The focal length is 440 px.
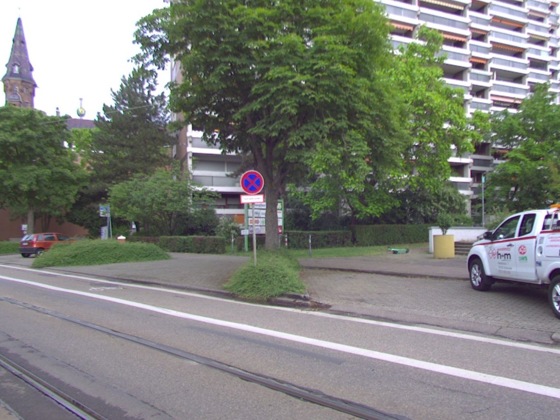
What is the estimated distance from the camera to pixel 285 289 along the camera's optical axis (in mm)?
9870

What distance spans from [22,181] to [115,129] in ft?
25.4

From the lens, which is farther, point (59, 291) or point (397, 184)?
point (397, 184)

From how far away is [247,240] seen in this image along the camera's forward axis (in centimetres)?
2899

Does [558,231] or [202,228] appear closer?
[558,231]

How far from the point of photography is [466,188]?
37305 millimetres

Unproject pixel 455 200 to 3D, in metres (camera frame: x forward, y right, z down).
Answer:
(27.80, 11.51, -0.60)

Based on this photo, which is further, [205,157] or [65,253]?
[205,157]

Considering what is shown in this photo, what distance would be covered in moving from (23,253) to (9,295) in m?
17.4

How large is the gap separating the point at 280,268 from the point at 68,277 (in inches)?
391

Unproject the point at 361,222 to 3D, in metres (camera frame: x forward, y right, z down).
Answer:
(30.18, 5.71, 0.85)

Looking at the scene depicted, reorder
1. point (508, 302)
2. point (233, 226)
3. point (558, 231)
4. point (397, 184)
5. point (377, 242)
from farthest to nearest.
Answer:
point (233, 226) > point (377, 242) > point (397, 184) > point (508, 302) > point (558, 231)

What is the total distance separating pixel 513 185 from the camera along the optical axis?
3882 cm

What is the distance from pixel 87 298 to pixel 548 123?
142 ft

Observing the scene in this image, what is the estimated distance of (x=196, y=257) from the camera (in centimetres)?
2426

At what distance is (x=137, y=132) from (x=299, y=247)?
19.0 meters

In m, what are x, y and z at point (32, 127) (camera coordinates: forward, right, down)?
(32.54, -17.63, -5.73)

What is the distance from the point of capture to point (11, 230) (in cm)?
6114

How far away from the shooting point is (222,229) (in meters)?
28.6

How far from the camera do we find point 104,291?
11.9 metres

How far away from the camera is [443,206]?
27138 millimetres

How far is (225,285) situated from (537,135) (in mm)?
39585

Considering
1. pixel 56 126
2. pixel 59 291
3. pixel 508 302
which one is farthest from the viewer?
pixel 56 126
